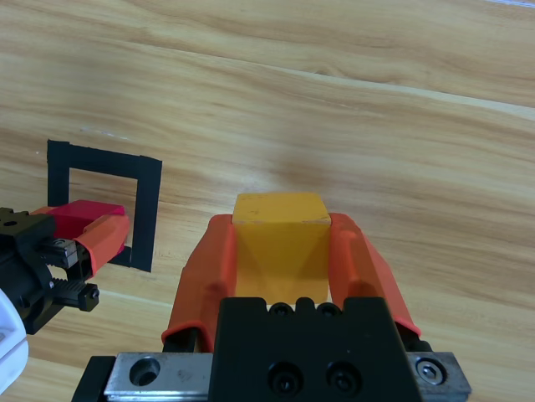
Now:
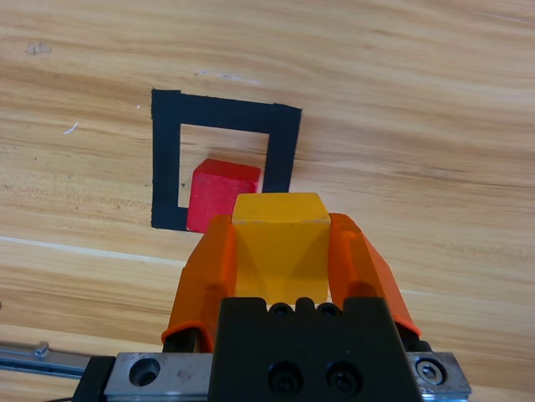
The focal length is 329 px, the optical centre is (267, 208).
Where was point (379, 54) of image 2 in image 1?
[218, 121]
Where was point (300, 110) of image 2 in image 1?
[161, 162]
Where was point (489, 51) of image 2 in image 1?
[304, 122]
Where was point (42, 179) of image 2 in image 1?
out of view
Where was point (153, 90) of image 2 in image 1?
[48, 141]
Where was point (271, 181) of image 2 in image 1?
[141, 217]
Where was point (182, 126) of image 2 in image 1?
[71, 169]
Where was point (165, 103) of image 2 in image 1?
[57, 151]
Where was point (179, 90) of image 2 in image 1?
[68, 142]
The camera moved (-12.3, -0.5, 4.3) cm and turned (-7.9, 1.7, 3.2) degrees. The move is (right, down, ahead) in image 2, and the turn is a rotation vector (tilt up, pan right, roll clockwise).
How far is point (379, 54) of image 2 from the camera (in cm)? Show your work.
In image 1: (218, 121)
Lens distortion: small
Without the rotation = (218, 121) rotated by (7.9, -1.7, -3.2) degrees = (199, 73)
Shift in x = 199 − 379 = -180 px
Pixels from centre = 199 − 267 = -68 px
Depth = (focal length × move right − pixels from centre × move ahead) / shift = (329 × (-12.3) − (-68) × 4.3) / (-180) = (-4046.7 − (-292.4)) / (-180) = -3754.3 / (-180) = 20.9 cm
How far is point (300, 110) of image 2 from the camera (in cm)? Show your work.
In image 1: (161, 162)
Lens distortion: small
Without the rotation = (161, 162) rotated by (7.9, -1.7, -3.2) degrees = (143, 120)
Shift in x = 143 − 300 = -157 px
Pixels from centre = 143 − 267 = -124 px
Depth = (focal length × move right − pixels from centre × move ahead) / shift = (329 × (-12.3) − (-124) × 4.3) / (-157) = (-4046.7 − (-533.2)) / (-157) = -3513.5 / (-157) = 22.4 cm
